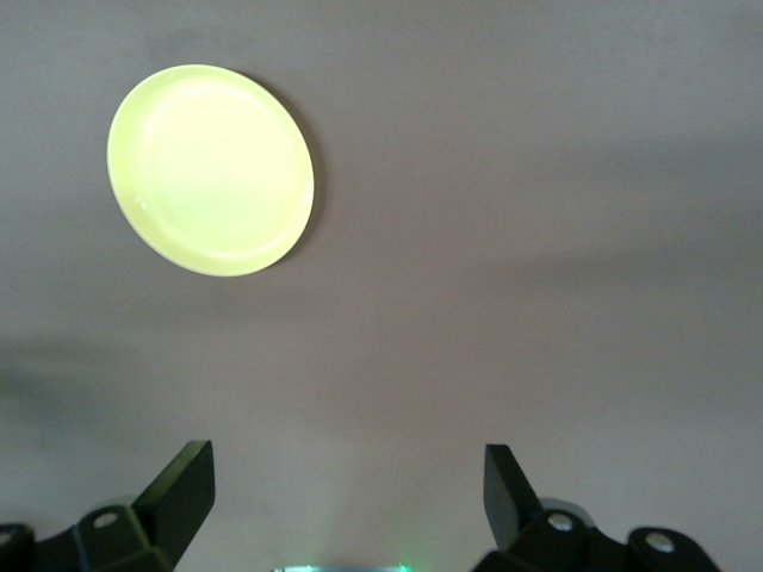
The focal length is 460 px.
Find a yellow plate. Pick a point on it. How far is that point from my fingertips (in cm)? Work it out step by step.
Where the fingertips would meet: at (354, 455), depth ≈ 16.4 cm
Yellow plate: at (210, 167), depth ≈ 41.7 cm
Ahead = object depth − fingertip depth = 41.7 − 16.4 = 25.3 cm
Right of the fingertips ≈ -14.7 cm
Down from the fingertips ≈ -16.9 cm
Straight-line distance = √(ahead² + right² + down²) = √(25.3² + (-14.7)² + (-16.9)²) = 33.8 cm
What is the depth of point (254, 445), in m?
0.554
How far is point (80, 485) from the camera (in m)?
0.599
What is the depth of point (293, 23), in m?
0.370
